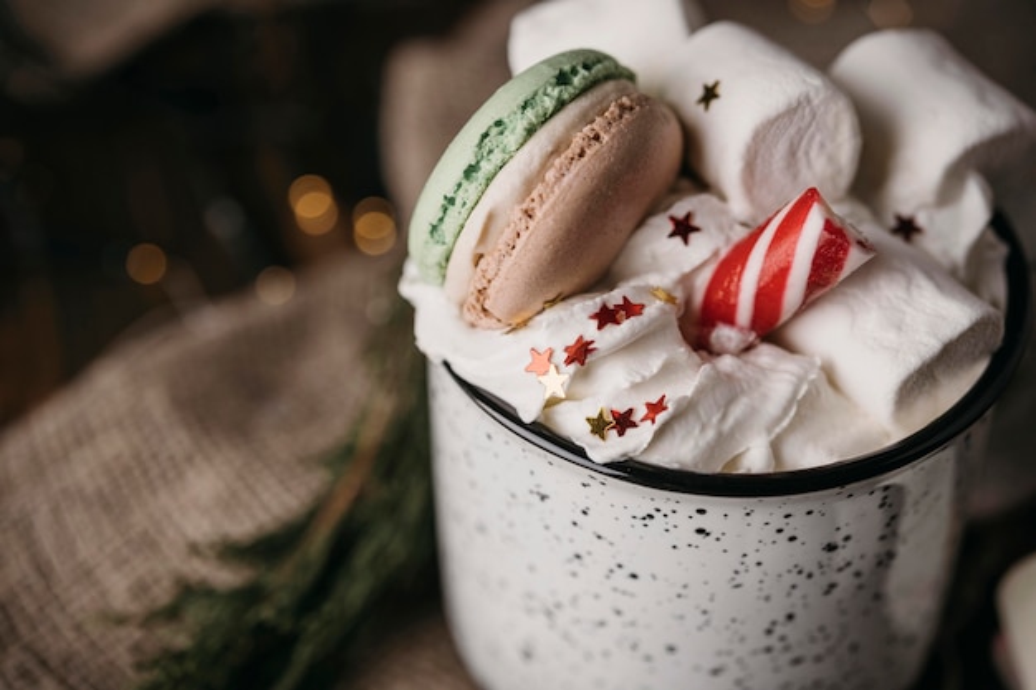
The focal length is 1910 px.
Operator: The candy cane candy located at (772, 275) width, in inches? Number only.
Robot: 0.5
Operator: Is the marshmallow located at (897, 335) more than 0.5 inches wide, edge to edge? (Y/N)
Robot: Y
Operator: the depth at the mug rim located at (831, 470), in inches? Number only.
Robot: 10.5
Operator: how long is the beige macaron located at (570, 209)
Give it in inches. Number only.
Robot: 1.6
